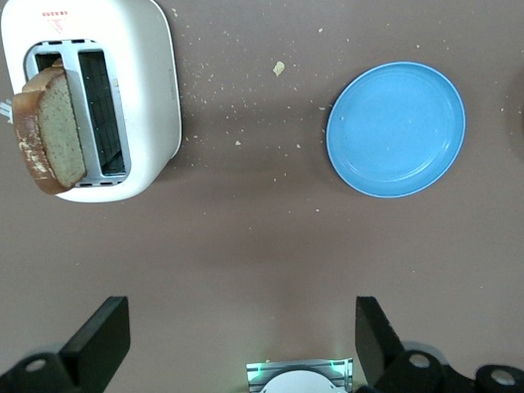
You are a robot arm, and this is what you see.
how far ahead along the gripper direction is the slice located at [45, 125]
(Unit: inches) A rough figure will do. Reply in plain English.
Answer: The gripper's remaining advance to be level with the slice located at [45, 125] is 7 in.
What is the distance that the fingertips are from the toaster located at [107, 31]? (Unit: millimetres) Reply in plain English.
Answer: The toaster located at [107, 31] is located 305 mm from the end effector's fingertips.
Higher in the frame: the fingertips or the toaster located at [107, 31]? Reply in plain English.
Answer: The toaster located at [107, 31] is higher in the frame.
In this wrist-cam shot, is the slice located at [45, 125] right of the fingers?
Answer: no
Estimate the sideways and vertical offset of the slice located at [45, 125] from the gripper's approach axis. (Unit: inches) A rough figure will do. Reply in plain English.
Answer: The alignment correction needed for the slice located at [45, 125] in the gripper frame is 7 in left and 3 in up.
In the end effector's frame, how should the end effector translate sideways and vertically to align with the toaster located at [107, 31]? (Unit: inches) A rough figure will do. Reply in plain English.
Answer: In the gripper's frame, pointing the fingers straight at the toaster located at [107, 31] calls for a shift of 6 in left and 7 in up.
